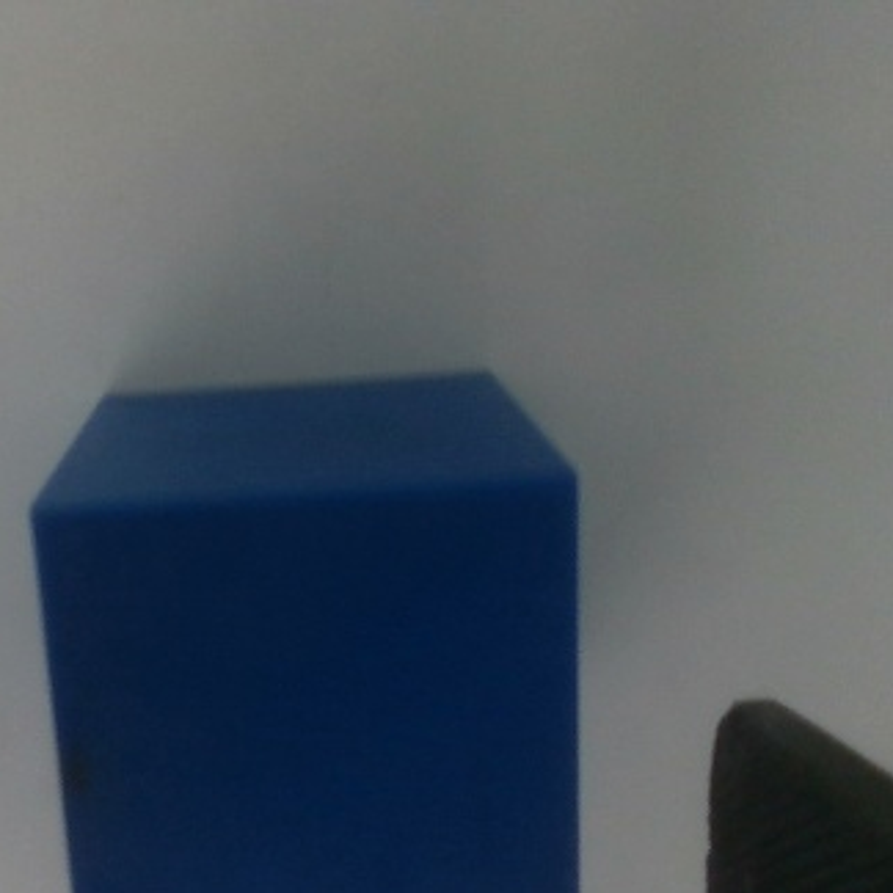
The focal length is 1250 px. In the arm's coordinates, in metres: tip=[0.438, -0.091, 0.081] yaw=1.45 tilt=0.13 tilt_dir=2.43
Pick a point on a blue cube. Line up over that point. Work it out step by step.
Blue cube: at (315, 671)
Going straight down, the gripper lands at: (331, 774)
Offset right in the image ≈ -0.001 m
Offset up in the image ≈ 0.011 m
Image right, in the arm's axes = (cos(yaw), sin(yaw)) = (cos(1.45), sin(1.45)) = (0.121, 0.993)
Image up, in the arm's axes = (-sin(yaw), cos(yaw)) = (-0.993, 0.121)
Move = offset right * image right + offset up * image up = -0.001 * (0.121, 0.993) + 0.011 * (-0.993, 0.121) = (-0.011, 0.000) m
New position = tip + move = (0.438, -0.091) + (-0.011, 0.000) = (0.427, -0.091) m
Distance to move = sqrt((-0.011)^2 + 0.000^2) = 0.011 m
Lined up before moving (within 0.02 m)? 0.011 < 0.02, so yes
